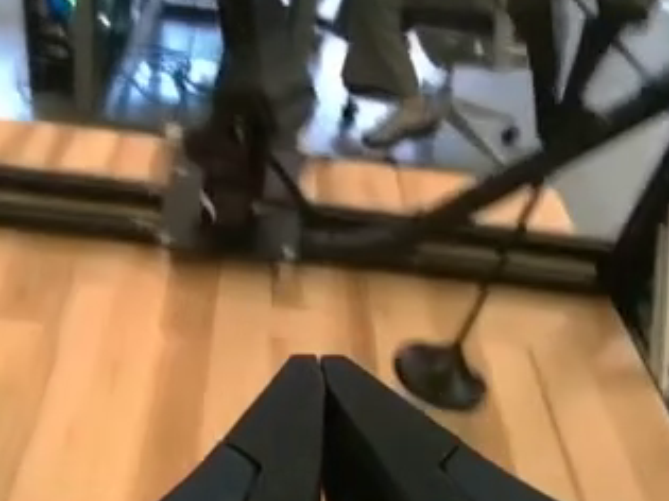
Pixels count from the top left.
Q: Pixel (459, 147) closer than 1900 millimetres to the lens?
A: Nope
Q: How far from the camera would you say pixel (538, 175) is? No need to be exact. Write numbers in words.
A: Five hundred eighty-four millimetres
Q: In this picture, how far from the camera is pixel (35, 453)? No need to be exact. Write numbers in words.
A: Four hundred thirty-one millimetres
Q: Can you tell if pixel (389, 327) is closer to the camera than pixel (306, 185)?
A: Yep
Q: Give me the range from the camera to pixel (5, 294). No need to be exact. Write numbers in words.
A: Five hundred thirty-five millimetres
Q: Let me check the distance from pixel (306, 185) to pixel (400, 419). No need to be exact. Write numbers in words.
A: Six hundred sixty millimetres
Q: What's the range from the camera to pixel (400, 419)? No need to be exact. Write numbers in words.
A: Eighty-two millimetres
